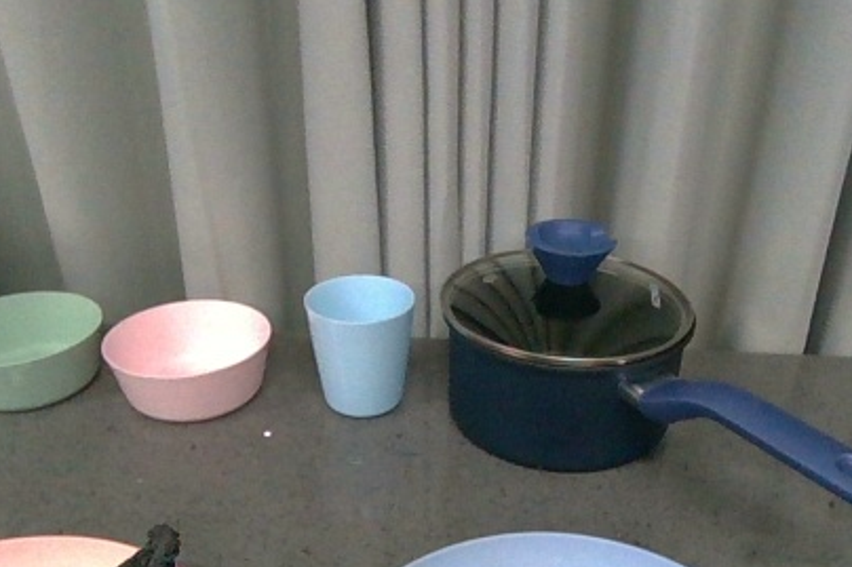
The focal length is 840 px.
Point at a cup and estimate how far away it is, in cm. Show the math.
Position in the image: (359, 388)
Opposite edges: (359, 275), (359, 416)
Size in pixels = 416 - 275 = 141 px
True size ≈ 10.8 cm
Depth = focal length × true size / size in pixels = 840 × 10.8 / 141 = 64.3 cm
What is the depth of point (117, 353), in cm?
61.7
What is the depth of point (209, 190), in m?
0.652
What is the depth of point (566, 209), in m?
0.645
